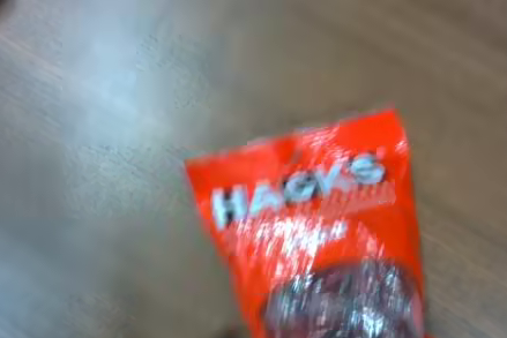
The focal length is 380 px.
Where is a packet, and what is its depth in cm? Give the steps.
Position in the image: (305, 203)
Edges: (244, 316), (420, 260)
Span in the image = sqrt((420 - 244)**2 + (316 - 260)**2) = 185 px
True span ~ 8.5 cm
Depth = focal length * true span / span in the image = 380 * 8.5 / 185 = 17.5 cm
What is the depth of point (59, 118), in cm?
20.7
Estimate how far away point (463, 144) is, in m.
0.209
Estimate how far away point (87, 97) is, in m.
0.209
